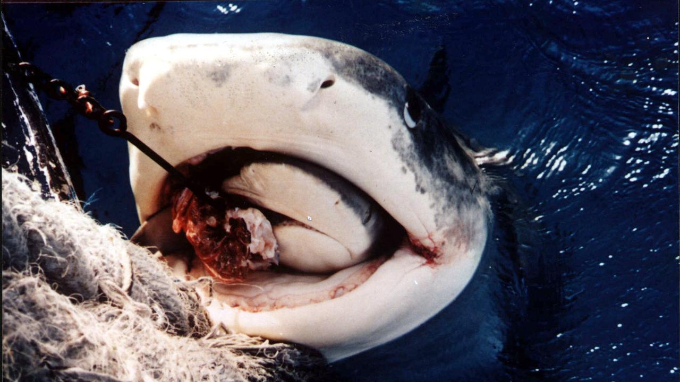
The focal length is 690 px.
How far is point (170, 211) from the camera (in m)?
0.991
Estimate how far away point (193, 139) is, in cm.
86.0
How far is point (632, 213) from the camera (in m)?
1.286
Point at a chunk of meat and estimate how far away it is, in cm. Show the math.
Pixel: (225, 236)
Edge pixels: (172, 206), (277, 263)
Size in pixels = sqrt((277 - 172)**2 + (263 - 206)**2) = 119 px
Physical size ~ 16.5 cm
Depth = focal length * physical size / size in pixels = 690 * 16.5 / 119 = 95.7 cm
